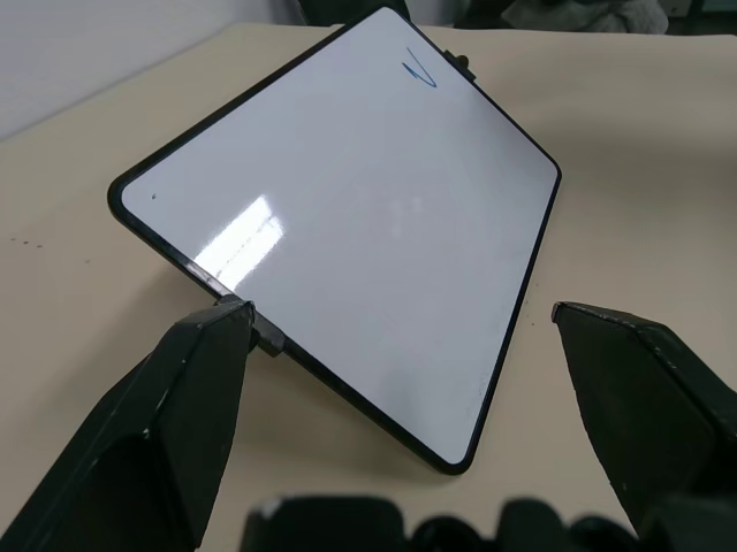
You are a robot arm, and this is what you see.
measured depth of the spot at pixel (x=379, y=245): 24.2 centimeters
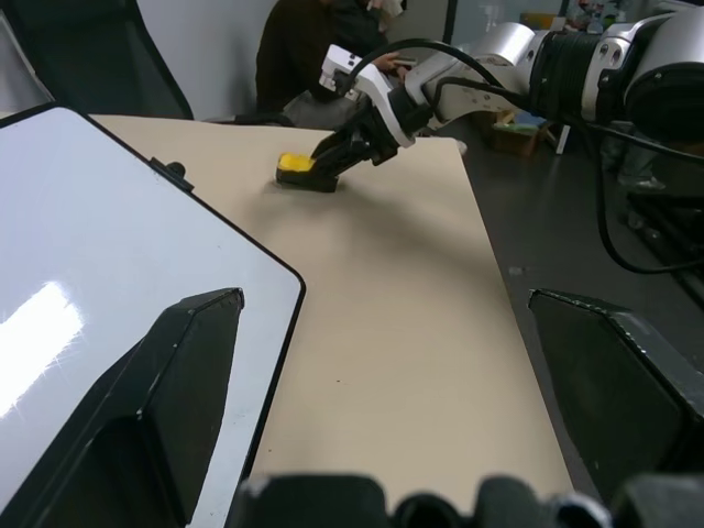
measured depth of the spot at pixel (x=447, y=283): 33.8 centimeters
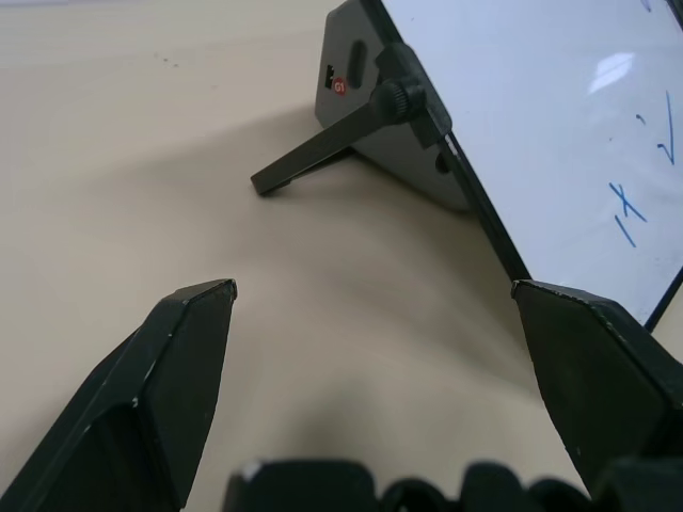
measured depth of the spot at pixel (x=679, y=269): 19.5 centimeters
